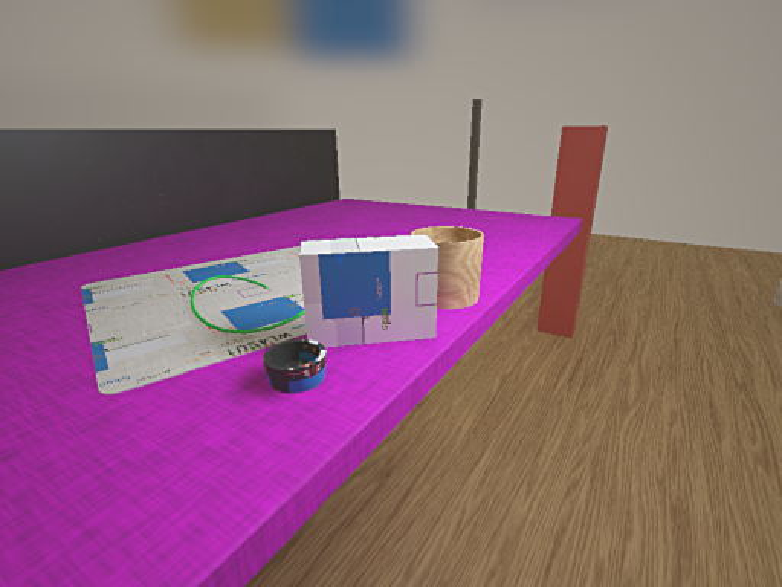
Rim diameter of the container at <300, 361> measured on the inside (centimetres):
4 cm
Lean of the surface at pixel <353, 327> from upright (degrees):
0 deg
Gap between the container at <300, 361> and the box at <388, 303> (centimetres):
2 cm
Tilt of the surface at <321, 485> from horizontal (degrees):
90 deg
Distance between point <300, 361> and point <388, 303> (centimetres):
9 cm
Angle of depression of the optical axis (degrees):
21 deg
